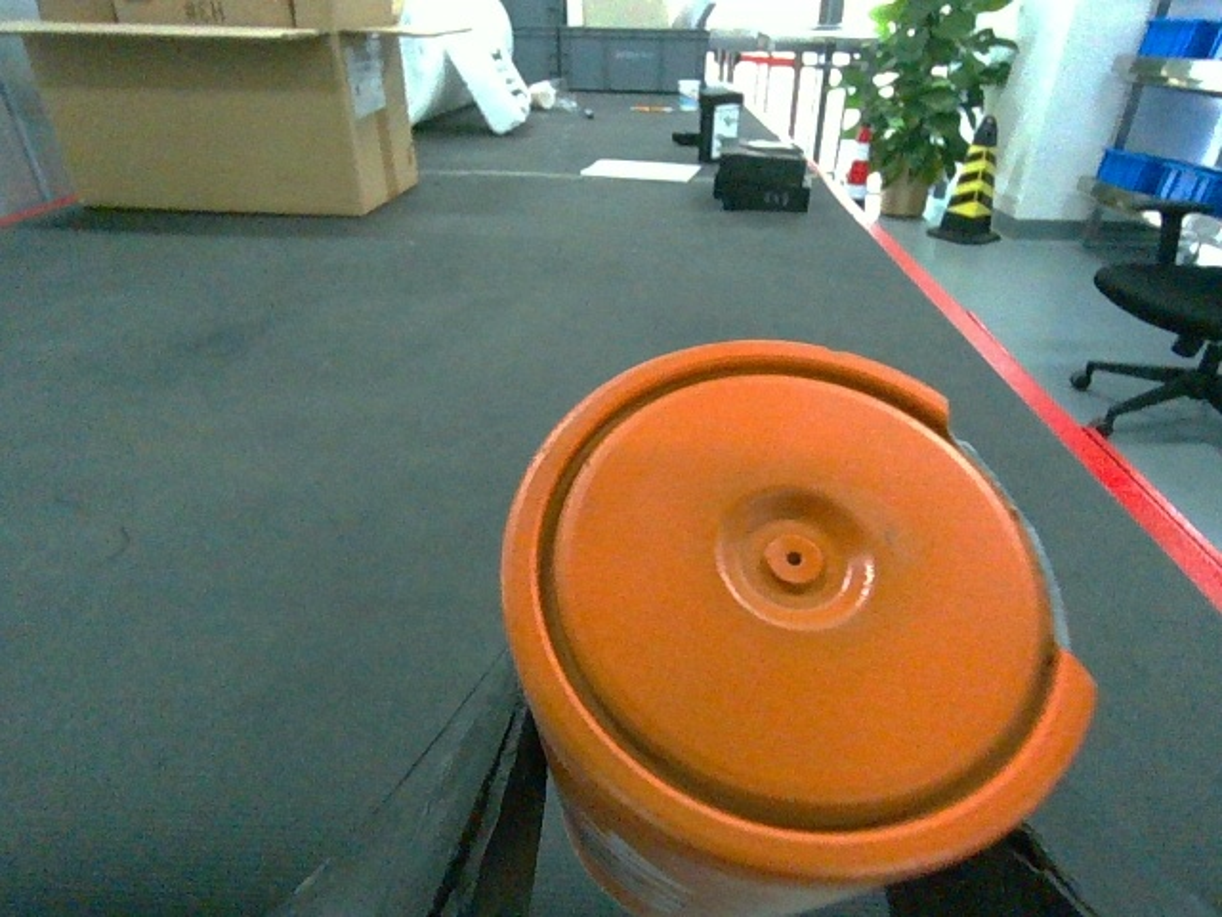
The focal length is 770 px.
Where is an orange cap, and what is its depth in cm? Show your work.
Location: (778, 616)
Opposite edges: (666, 357), (891, 880)
Span in the image = √((891 − 666)² + (880 − 357)²) = 569 px
True span ≈ 4.7 cm
Distance from the camera = focal length × true span ÷ span in the image = 770 × 4.7 ÷ 569 = 6.4 cm
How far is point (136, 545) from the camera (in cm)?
46.5
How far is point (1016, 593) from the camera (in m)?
0.065
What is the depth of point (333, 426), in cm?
59.8
